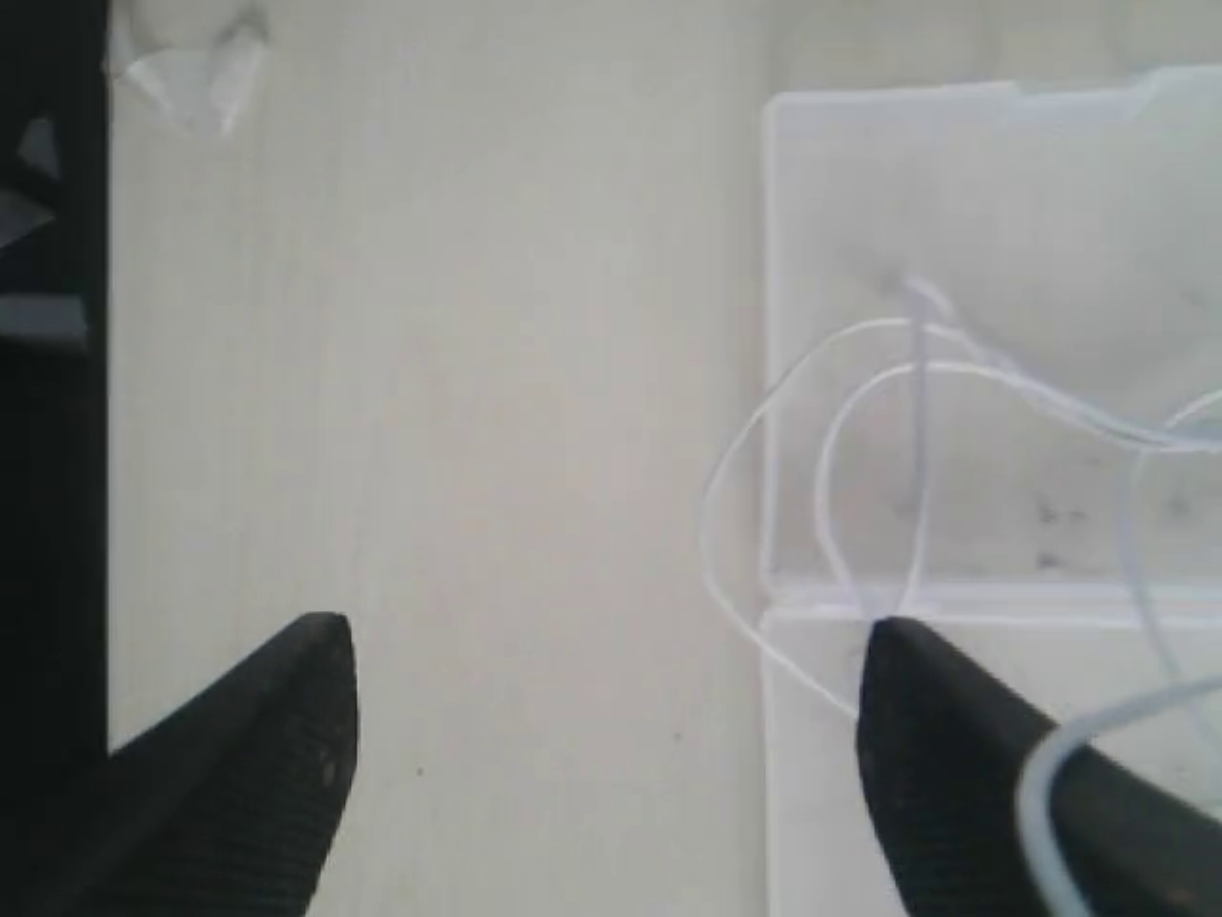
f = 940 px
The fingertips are 3.0 in off the table.
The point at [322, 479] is 0.0 in above the table.
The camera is 7.7 in above the table.
